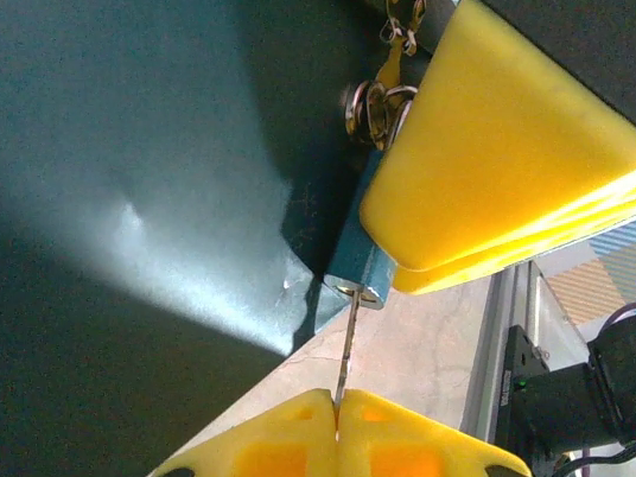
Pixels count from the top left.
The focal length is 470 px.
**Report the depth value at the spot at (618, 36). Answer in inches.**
2.4 in

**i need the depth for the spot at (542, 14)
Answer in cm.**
6.3 cm

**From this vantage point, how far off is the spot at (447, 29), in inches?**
2.6 in

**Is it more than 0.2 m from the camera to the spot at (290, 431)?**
no

